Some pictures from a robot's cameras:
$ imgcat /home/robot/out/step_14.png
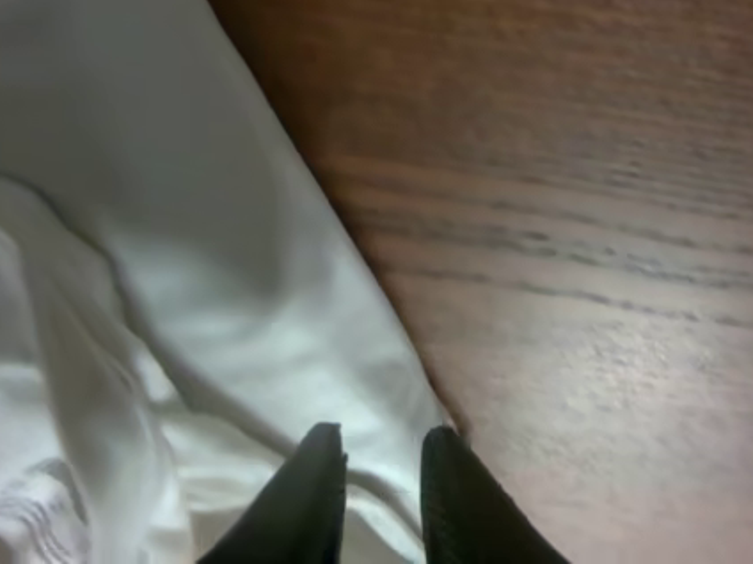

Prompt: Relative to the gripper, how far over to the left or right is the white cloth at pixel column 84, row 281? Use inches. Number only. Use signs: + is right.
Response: -2.8

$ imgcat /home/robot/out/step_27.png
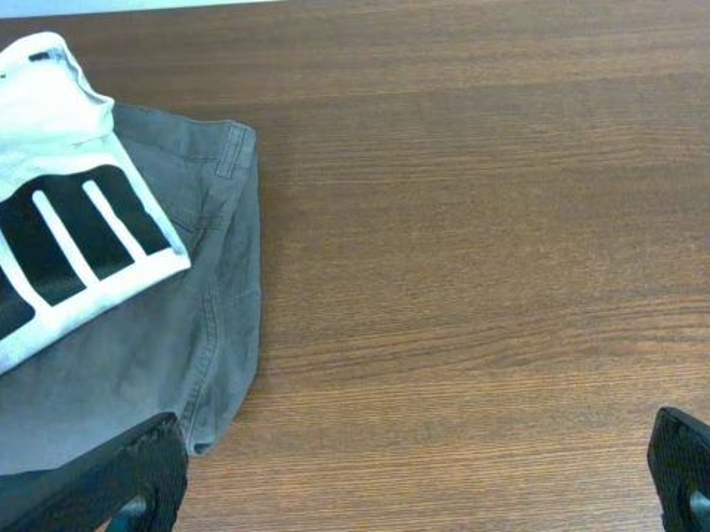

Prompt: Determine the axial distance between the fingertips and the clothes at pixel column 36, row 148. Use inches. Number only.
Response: 9.4

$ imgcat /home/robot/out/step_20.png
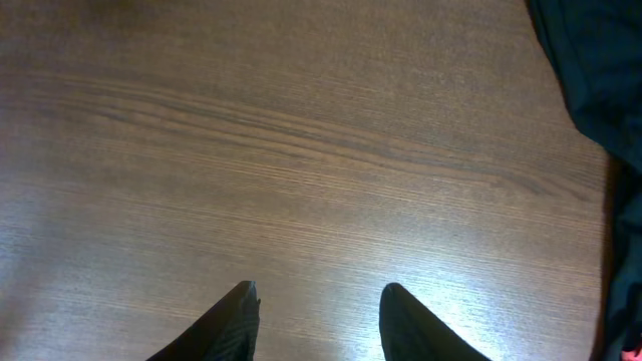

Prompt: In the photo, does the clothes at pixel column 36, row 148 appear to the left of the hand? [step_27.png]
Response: Yes.

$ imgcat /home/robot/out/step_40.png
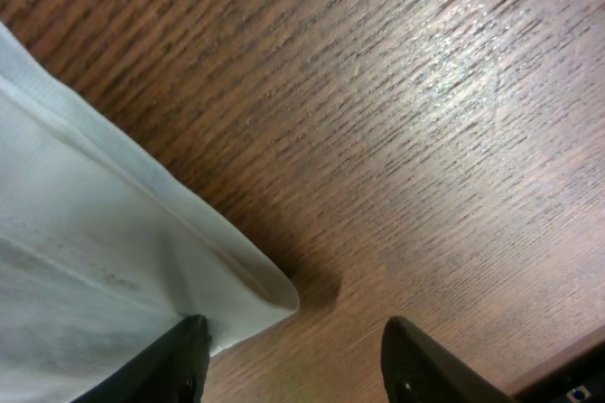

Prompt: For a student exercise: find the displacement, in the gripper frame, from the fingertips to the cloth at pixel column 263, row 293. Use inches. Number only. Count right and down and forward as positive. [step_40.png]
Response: -0.3, -0.4, 0.2

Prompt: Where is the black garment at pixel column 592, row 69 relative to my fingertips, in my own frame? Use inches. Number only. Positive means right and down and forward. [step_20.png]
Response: 10.2, -1.5, 9.9

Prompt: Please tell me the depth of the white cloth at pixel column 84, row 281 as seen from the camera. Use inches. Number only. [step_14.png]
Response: 5.5

